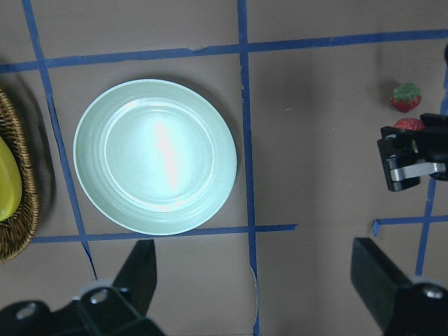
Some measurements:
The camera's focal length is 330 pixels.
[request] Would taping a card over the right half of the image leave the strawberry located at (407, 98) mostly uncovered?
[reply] no
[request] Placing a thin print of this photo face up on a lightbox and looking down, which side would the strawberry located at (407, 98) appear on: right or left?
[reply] right
